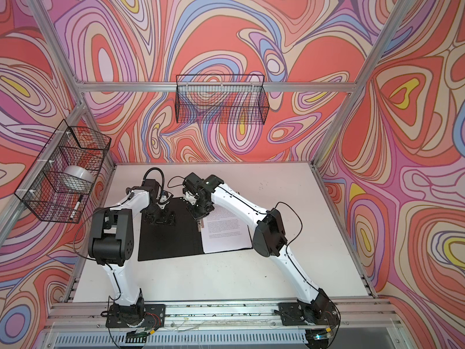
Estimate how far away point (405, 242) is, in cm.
70.9
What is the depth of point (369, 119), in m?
0.867
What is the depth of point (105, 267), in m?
0.540
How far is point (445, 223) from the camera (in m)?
0.593
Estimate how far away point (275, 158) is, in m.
1.273
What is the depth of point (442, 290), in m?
0.603
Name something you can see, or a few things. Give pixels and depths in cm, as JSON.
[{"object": "white bowl in basket", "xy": [86, 179], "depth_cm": 72.1}]
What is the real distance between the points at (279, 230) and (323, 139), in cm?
78.4
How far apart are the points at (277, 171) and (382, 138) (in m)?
0.497
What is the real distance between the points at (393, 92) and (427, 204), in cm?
40.9
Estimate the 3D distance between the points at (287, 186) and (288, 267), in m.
0.592
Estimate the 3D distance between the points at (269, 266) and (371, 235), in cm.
42.8
